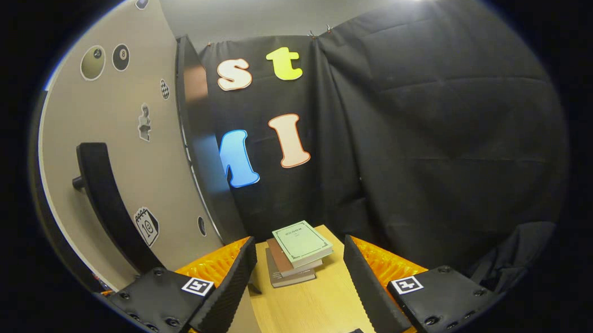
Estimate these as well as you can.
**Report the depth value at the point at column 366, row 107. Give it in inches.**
29.5

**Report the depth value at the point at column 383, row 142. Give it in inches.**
28.4

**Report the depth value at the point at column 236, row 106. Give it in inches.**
30.3

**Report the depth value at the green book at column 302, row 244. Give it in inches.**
23.6

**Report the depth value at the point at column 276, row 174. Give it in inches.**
33.5

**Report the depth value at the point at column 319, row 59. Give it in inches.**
33.8

